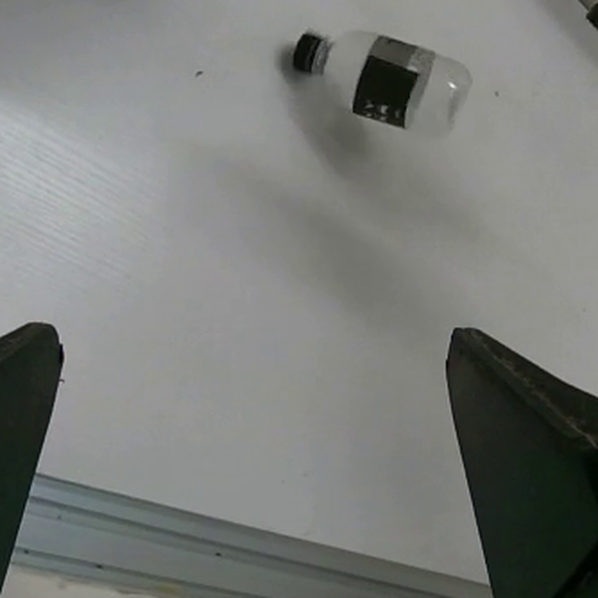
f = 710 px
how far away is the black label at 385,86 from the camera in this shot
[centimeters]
I'd say 51.8 cm.

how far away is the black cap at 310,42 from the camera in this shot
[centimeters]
I'd say 56.4 cm.

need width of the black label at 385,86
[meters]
My estimate is 0.040 m.

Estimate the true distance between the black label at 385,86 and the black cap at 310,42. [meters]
About 0.084 m.

